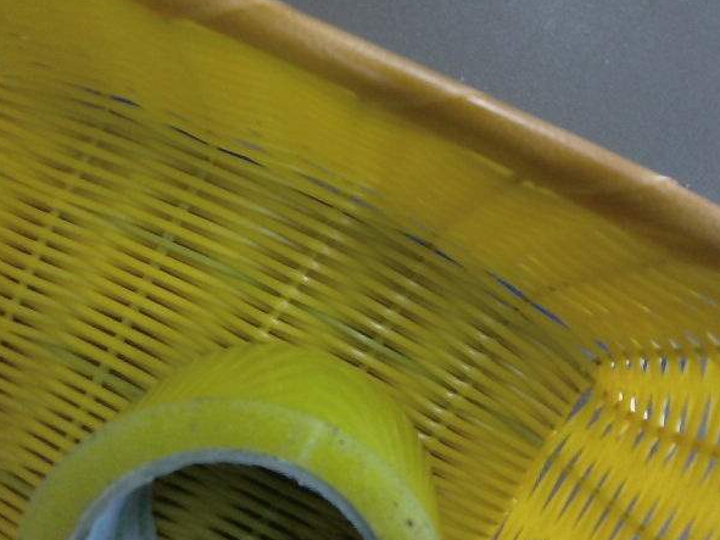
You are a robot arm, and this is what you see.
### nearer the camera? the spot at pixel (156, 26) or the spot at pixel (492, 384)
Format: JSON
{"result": "spot at pixel (156, 26)"}

